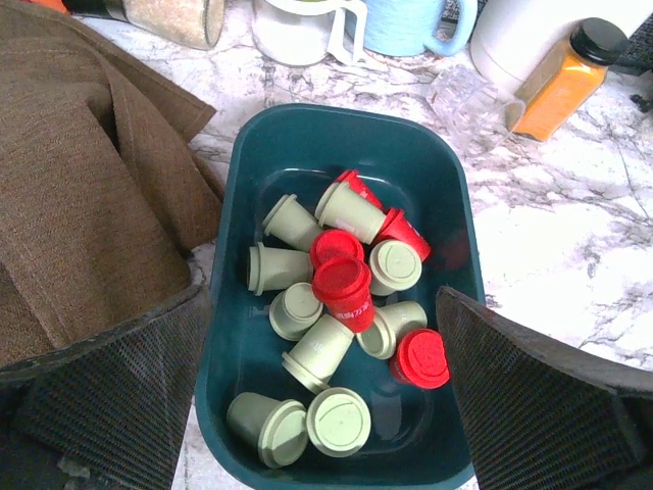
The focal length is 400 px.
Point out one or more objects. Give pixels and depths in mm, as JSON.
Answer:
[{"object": "storage basket", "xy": [307, 110], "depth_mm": 287}]

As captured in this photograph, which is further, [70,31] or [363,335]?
[70,31]

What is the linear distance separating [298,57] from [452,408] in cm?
33.2

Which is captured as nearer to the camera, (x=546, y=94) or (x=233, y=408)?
(x=233, y=408)

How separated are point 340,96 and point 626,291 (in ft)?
1.033

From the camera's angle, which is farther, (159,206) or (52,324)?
(159,206)

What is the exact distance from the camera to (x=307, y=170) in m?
0.334

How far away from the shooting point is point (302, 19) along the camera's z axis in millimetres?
350

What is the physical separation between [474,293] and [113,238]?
0.697 feet

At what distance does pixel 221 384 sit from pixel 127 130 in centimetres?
17.1

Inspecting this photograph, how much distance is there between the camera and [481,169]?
37.9 cm

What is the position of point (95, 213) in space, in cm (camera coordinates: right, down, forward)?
(-11.9, -1.7, 20.4)

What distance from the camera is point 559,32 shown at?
351 millimetres

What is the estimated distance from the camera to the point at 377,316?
26.1cm

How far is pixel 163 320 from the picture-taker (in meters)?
0.109

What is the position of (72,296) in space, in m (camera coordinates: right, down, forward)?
(-0.120, 0.024, 0.188)

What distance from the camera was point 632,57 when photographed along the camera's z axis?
49.7 cm

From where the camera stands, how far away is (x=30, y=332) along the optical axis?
173mm
